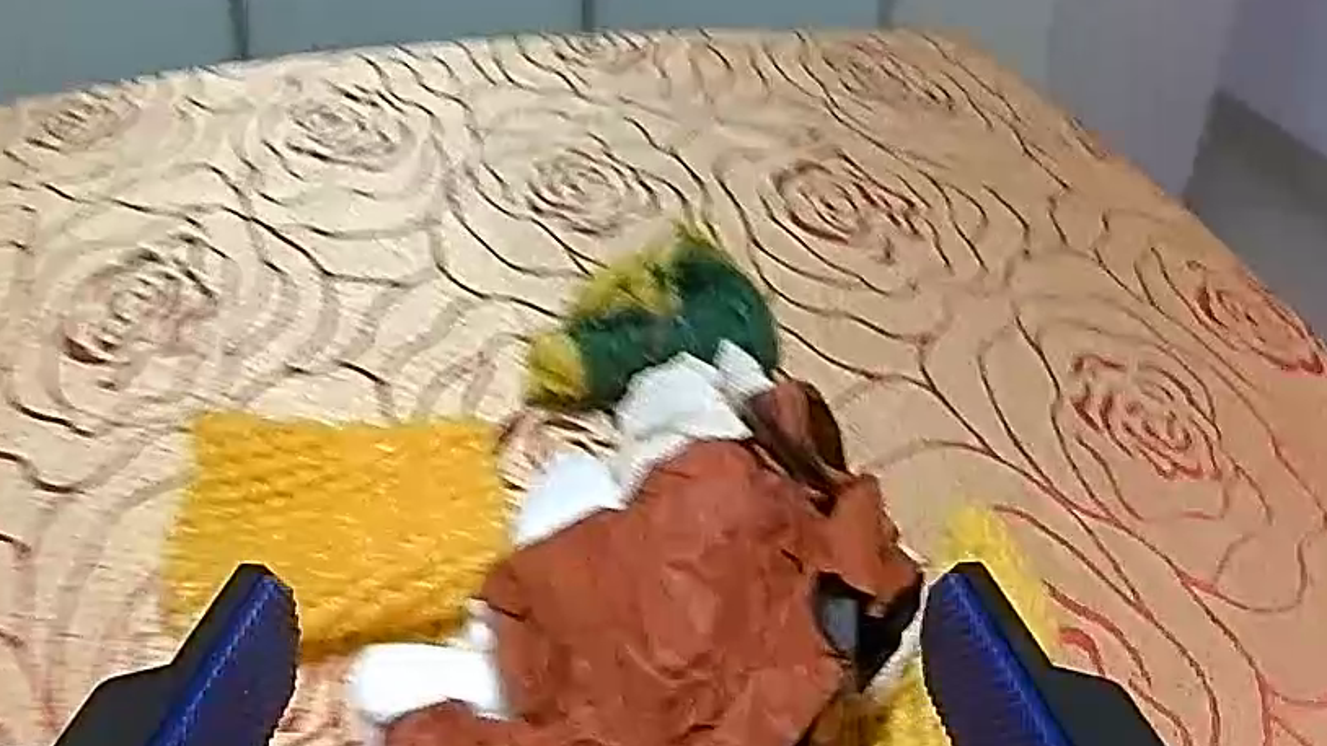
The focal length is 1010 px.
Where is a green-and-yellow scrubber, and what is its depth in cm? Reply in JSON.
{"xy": [670, 298], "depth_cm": 29.3}
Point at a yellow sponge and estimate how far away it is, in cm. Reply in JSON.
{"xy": [380, 526], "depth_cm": 22.1}
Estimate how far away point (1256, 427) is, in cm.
27.9
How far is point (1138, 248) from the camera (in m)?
0.365
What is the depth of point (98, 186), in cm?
38.8
